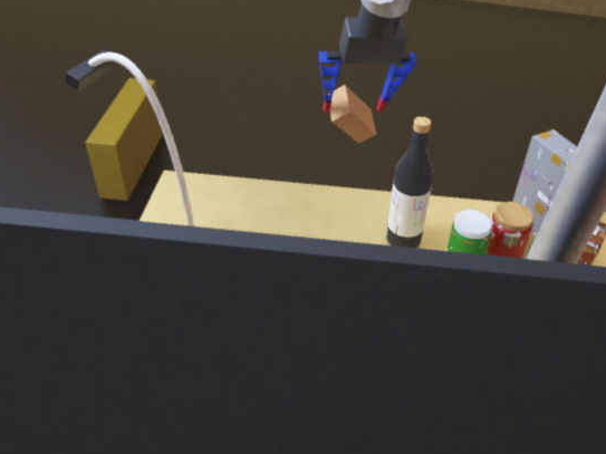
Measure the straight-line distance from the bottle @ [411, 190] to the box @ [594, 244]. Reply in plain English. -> The distance of the bottle @ [411, 190] from the box @ [594, 244] is about 0.39 m.
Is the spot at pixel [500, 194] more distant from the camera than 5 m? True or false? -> False.
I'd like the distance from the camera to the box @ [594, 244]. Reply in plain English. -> Measured from the camera, the box @ [594, 244] is 1.24 m away.
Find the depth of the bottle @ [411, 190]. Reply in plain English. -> In this image, the depth of the bottle @ [411, 190] is roughly 1.22 m.
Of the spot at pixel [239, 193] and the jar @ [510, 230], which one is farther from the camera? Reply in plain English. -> Of the jar @ [510, 230] and the spot at pixel [239, 193], the one sitting further away is the spot at pixel [239, 193].
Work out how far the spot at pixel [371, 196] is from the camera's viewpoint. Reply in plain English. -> Judging by eye, the spot at pixel [371, 196] is 1.47 m from the camera.
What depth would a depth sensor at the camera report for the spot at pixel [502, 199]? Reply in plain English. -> In this image, the depth of the spot at pixel [502, 199] is roughly 2.61 m.
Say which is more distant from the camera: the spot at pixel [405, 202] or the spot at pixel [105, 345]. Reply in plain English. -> Of the spot at pixel [405, 202] and the spot at pixel [105, 345], the one sitting further away is the spot at pixel [405, 202].
